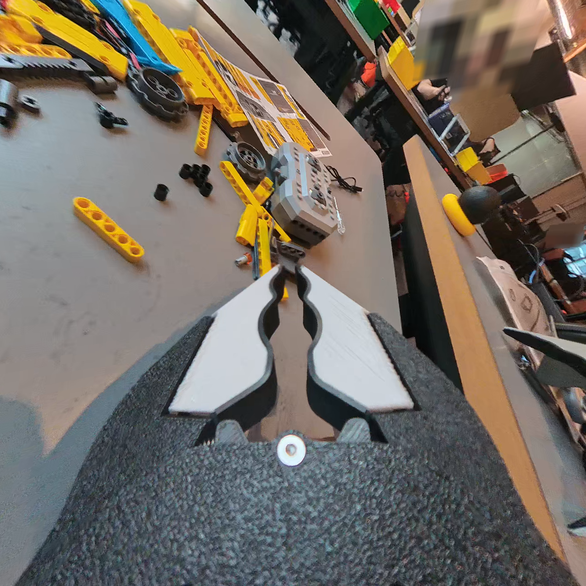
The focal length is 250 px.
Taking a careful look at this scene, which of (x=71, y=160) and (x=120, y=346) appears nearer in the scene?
(x=120, y=346)

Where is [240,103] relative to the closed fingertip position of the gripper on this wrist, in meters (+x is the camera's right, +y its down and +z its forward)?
(-0.051, -0.172, 0.088)

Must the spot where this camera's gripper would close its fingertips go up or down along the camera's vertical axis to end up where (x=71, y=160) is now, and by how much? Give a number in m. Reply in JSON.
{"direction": "up", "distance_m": 0.060}

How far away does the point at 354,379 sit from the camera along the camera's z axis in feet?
0.234

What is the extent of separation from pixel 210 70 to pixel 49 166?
180 millimetres

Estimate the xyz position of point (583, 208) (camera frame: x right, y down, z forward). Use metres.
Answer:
(5.853, -1.695, 4.956)

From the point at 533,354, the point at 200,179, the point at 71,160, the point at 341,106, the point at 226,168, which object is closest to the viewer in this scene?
the point at 71,160

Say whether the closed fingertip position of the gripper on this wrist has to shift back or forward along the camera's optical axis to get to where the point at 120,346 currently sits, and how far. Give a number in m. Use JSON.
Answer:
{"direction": "back", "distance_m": 0.036}

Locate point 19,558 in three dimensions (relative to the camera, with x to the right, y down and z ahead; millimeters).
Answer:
(-86, 84, 78)

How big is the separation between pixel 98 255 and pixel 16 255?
0.028m

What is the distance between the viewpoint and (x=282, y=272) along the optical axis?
0.126 m

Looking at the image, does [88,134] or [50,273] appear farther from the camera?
[88,134]

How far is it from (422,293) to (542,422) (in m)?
0.173

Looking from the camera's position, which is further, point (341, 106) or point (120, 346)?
point (341, 106)

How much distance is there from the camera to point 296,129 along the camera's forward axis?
34.3 cm

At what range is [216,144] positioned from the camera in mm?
221

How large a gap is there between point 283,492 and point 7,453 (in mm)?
105

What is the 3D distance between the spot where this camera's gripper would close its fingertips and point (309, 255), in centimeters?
9.4

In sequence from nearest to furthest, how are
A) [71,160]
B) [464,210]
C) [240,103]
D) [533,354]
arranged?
[71,160], [240,103], [533,354], [464,210]

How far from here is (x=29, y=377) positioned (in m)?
0.094

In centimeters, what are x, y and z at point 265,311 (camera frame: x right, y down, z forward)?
(-1.1, 0.7, 9.8)

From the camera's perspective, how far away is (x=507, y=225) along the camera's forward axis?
0.598m

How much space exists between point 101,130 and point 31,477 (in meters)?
0.183

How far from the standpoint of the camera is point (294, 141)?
324mm

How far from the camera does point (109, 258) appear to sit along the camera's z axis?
0.128 meters

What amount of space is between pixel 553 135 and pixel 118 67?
24.982ft

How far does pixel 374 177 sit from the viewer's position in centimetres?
49.1
